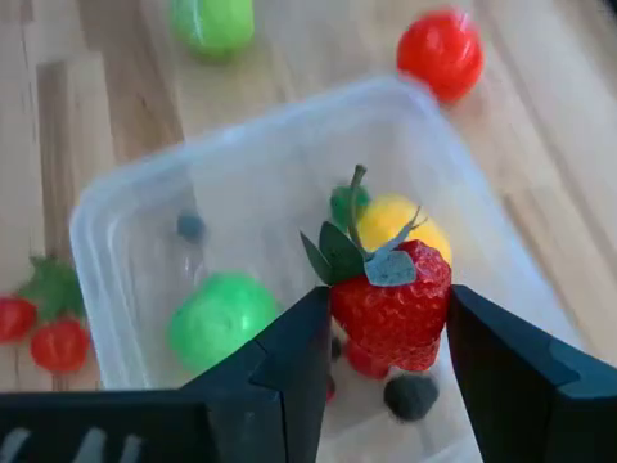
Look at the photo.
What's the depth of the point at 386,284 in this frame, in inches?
4.0 in
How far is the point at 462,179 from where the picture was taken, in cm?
25.8 cm
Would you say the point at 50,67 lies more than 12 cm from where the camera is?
yes
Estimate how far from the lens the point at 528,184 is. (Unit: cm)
25.5 cm
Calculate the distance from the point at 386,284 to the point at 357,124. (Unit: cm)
19.3 cm
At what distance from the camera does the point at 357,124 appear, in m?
0.275 m
